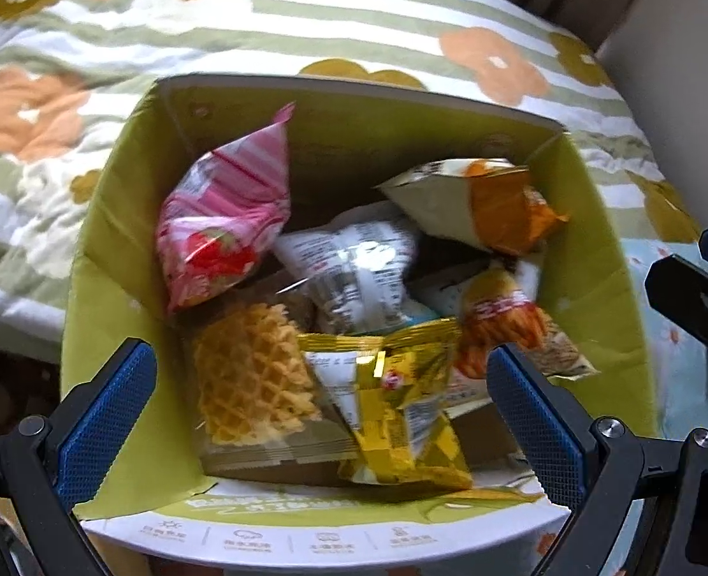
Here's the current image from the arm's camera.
Looking through the camera, the surface at (x=169, y=243) is about 17.5 centimeters away.
The camera sees the surface at (x=396, y=521) at a depth of 17.8 centimeters.
The surface at (x=628, y=416) lies at roughly 20.0 centimeters from the camera.
The actual distance between the surface at (x=245, y=546) and the surface at (x=406, y=317) is close to 15.4 centimeters.
